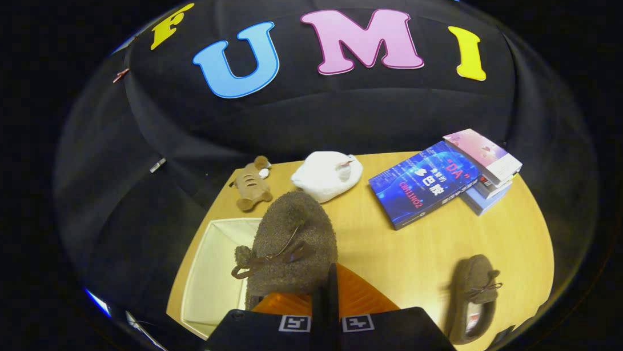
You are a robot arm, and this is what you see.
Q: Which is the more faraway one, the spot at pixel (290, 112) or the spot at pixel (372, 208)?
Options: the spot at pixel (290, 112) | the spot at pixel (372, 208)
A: the spot at pixel (290, 112)
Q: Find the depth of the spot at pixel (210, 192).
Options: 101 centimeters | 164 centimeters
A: 101 centimeters
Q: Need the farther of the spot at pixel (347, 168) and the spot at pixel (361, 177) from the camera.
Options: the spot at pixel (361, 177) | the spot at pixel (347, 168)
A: the spot at pixel (361, 177)
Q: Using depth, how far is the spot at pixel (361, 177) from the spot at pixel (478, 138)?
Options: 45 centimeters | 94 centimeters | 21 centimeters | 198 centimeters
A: 45 centimeters
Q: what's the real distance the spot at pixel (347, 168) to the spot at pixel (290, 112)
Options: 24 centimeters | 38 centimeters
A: 38 centimeters
